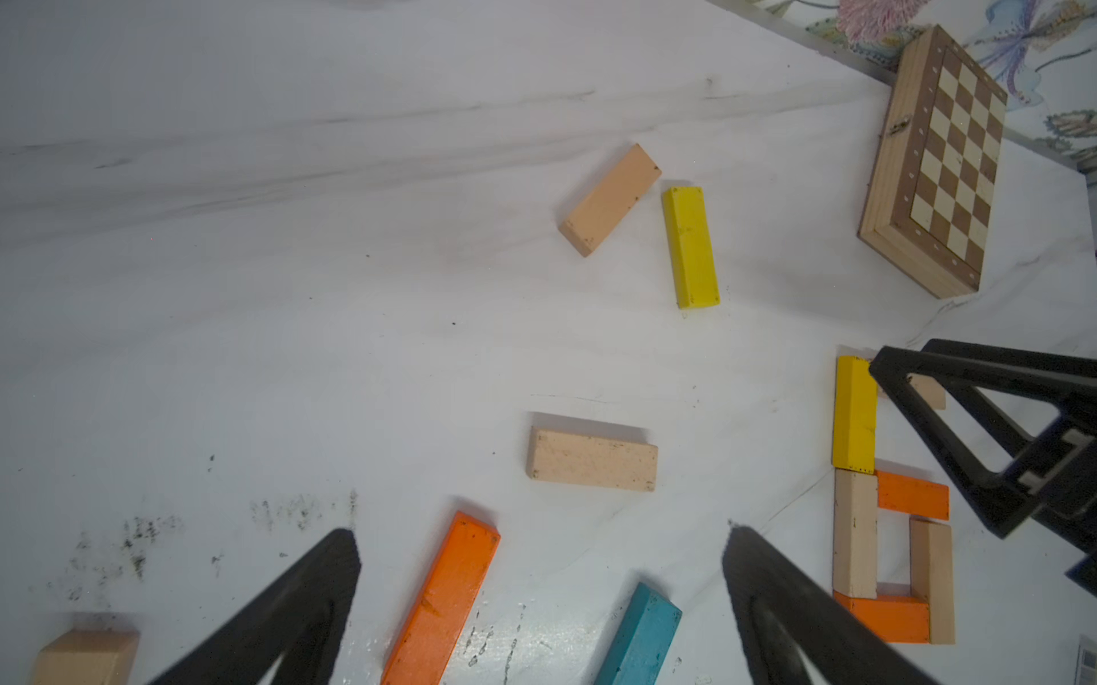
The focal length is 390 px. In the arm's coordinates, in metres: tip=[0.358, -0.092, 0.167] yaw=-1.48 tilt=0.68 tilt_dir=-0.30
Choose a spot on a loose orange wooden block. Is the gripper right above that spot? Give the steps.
Loose orange wooden block: pixel (441, 599)
Where the gripper would land: (471, 458)
Gap right in the picture ≈ -0.016 m
Gap up in the picture ≈ -0.070 m
Picture right, in the arm's axes = (cos(yaw), sin(yaw)) = (cos(-1.48), sin(-1.48)) = (0.091, -0.996)
Picture up, in the arm's axes = (-sin(yaw), cos(yaw)) = (0.996, 0.091)
Move = gap right × picture right + gap up × picture up = -0.016 × (0.091, -0.996) + (-0.070) × (0.996, 0.091) = (-0.071, 0.010) m
Goal = tip + move = (0.358, -0.092) + (-0.071, 0.010) = (0.287, -0.082) m
Length of the move = √((-0.071)² + 0.010²) = 0.072 m
Lined up (within 0.02 m)? 0.072 ≥ 0.02, so no
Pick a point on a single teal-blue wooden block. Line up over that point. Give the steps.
Single teal-blue wooden block: pixel (642, 637)
Where the gripper would land: (471, 458)
Gap right in the picture ≈ 0.109 m
Gap up in the picture ≈ -0.107 m
Picture right, in the arm's axes = (cos(yaw), sin(yaw)) = (cos(-1.48), sin(-1.48)) = (0.091, -0.996)
Picture up, in the arm's axes = (-sin(yaw), cos(yaw)) = (0.996, 0.091)
Move = gap right × picture right + gap up × picture up = 0.109 × (0.091, -0.996) + (-0.107) × (0.996, 0.091) = (-0.097, -0.118) m
Goal = tip + move = (0.358, -0.092) + (-0.097, -0.118) = (0.261, -0.210) m
Length of the move = √((-0.097)² + (-0.118)²) = 0.153 m
Already lined up (within 0.02 m)? 0.153 ≥ 0.02, so no
